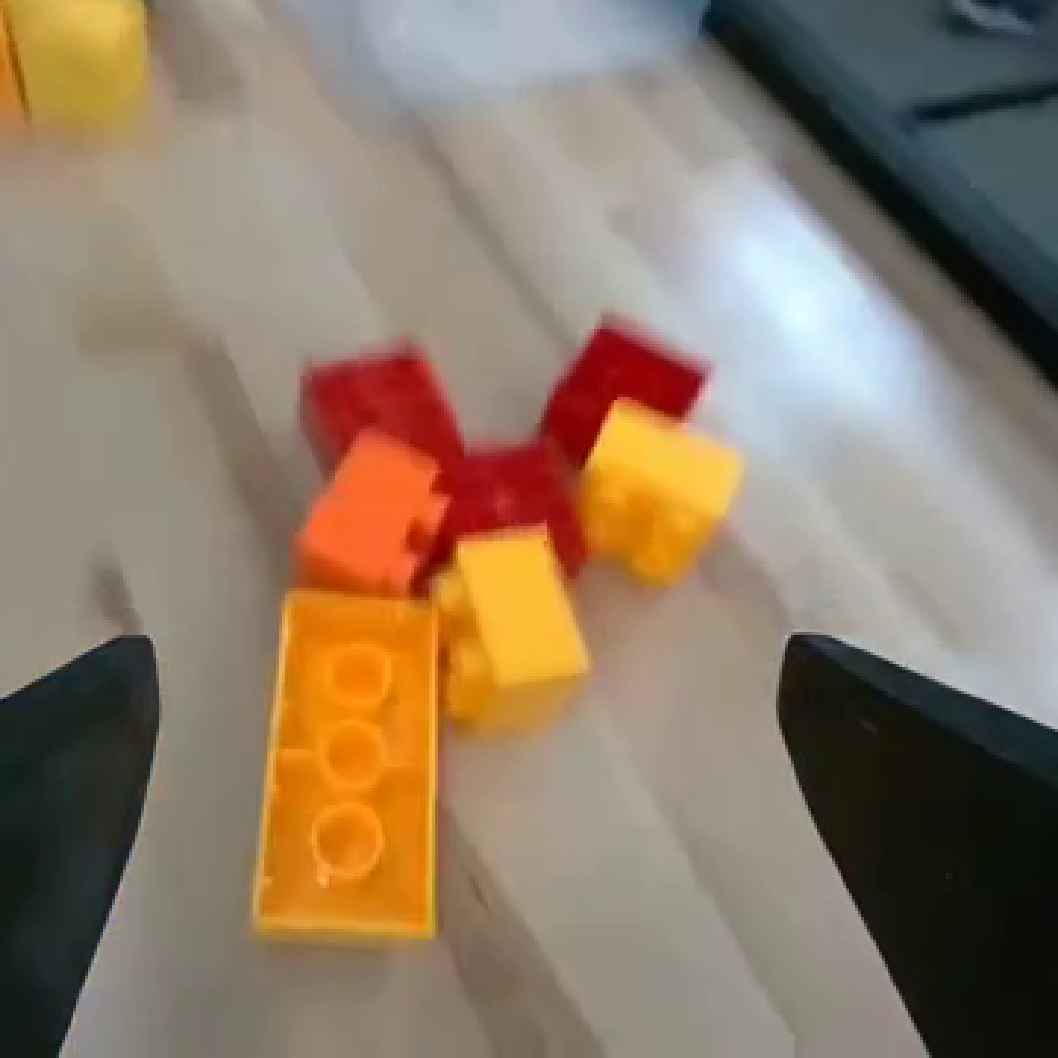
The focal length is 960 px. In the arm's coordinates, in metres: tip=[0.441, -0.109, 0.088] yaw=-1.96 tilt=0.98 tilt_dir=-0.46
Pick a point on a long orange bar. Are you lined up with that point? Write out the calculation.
Long orange bar: at (345, 759)
Where the gripper would land if lowered straight down: (420, 869)
Gap right in the picture ~ -0.013 m
Gap up in the picture ~ 0.019 m
Picture right, in the arm's axes = (cos(yaw), sin(yaw)) = (cos(-1.96), sin(-1.96)) = (-0.379, -0.925)
Picture up, in the arm's axes = (-sin(yaw), cos(yaw)) = (0.925, -0.379)
Move = gap right * picture right + gap up * picture up = -0.013 * (-0.379, -0.925) + 0.019 * (0.925, -0.379) = (0.023, 0.005) m
Target = tip + move = (0.441, -0.109) + (0.023, 0.005) = (0.464, -0.104) m
Length of the move = sqrt(0.023**2 + 0.005**2) = 0.024 m
Lined up (within 0.02 m)? 0.024 >= 0.02, so no
